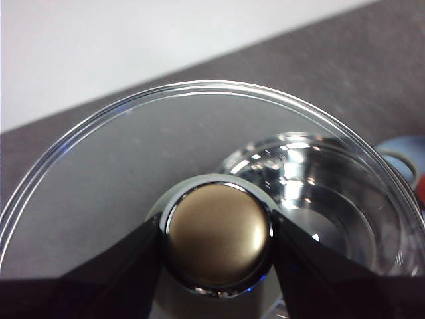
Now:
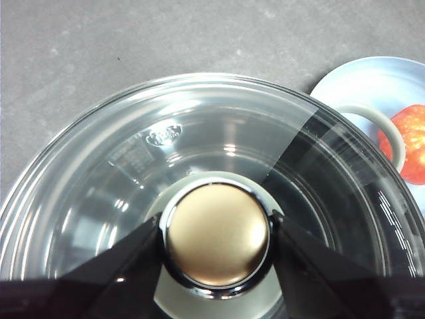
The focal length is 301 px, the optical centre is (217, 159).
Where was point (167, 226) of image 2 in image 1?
moved
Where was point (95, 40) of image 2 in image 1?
[228, 122]
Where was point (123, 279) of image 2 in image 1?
on the gripper
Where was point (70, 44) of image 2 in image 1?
[212, 124]
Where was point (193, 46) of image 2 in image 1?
[290, 129]
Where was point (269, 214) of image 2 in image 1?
on the gripper
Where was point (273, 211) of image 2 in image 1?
on the gripper
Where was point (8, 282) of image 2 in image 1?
on the gripper
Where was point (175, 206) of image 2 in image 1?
moved
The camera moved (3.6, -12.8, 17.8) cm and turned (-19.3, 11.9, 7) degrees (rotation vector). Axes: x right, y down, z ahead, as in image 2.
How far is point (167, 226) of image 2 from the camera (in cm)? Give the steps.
Same point in image 1: it moved, so can't triangulate
Depth by eye ~ 11.0 cm
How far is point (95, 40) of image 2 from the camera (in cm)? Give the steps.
Same point in image 1: (228, 122)
Lens distortion: small
Without the rotation = (228, 122) rotated by (19.3, -11.9, -7) degrees = (150, 11)
Disparity in x = 150 - 95 = 55 px
Pixels from centre = 150 - 217 = -67 px
Depth = (focal length * move right - pixels from centre * move ahead) / disparity = (301 * 3.6 - (-67) * 17.8) / 55 = (1083.6 - (-1192.6)) / 55 = 2276.2 / 55 = 41.4 cm
